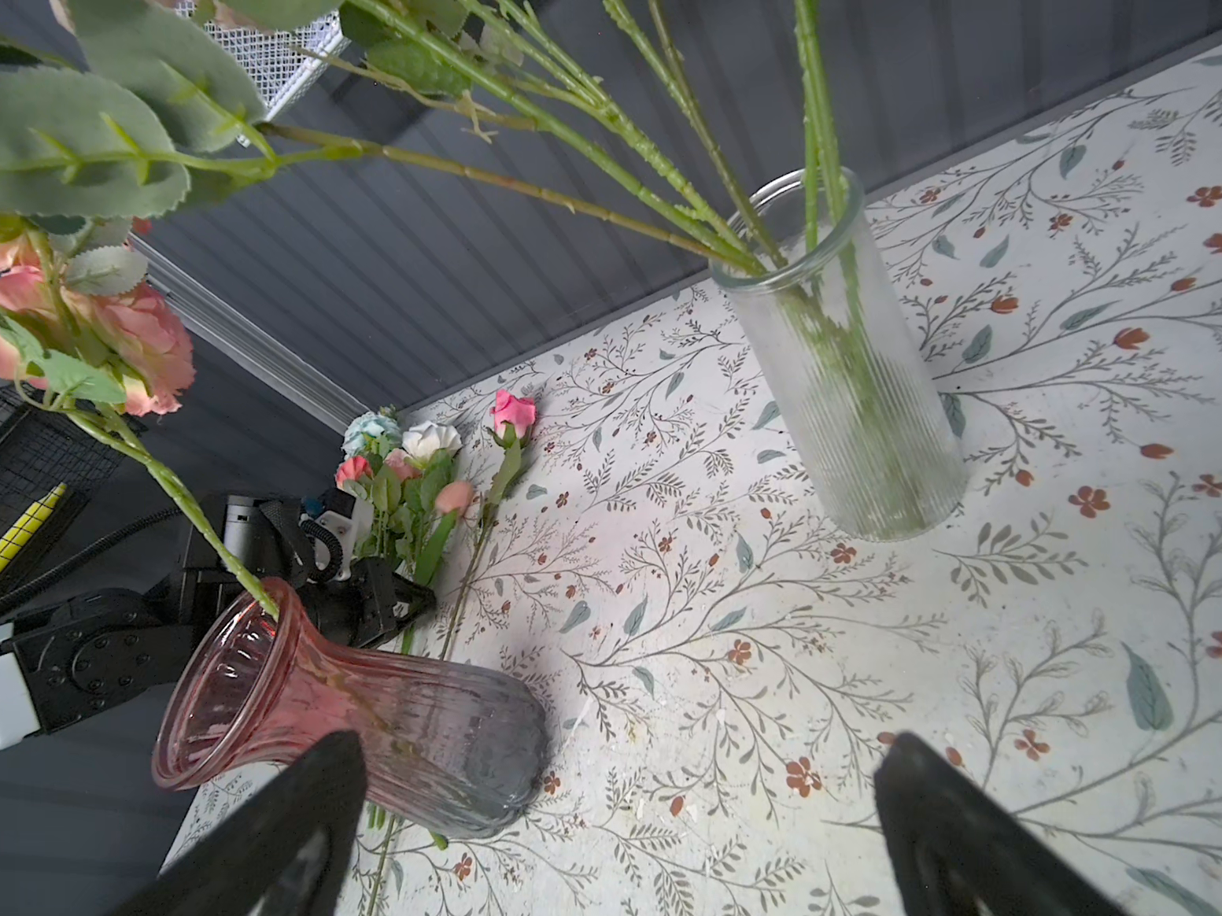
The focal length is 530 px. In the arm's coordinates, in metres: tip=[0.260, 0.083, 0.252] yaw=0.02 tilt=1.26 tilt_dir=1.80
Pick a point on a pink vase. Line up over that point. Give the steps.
Pink vase: at (447, 722)
Spot straight below the gripper: (898, 887)
Error right in the image ≈ -0.223 m
Error up in the image ≈ 0.083 m
Image right, in the arm's axes = (cos(yaw), sin(yaw)) = (cos(0.02), sin(0.02)) = (1.000, 0.020)
Image up, in the arm's axes = (-sin(yaw), cos(yaw)) = (-0.020, 1.000)
Move = error right · image right + error up · image up = -0.223 · (1.000, 0.020) + 0.083 · (-0.020, 1.000) = (-0.225, 0.079) m
New position = tip + move = (0.260, 0.083) + (-0.225, 0.079) = (0.035, 0.162) m
Length of the move = √((-0.225)² + 0.079²) = 0.238 m
Already lined up (within 0.02 m)? 0.238 ≥ 0.02, so no
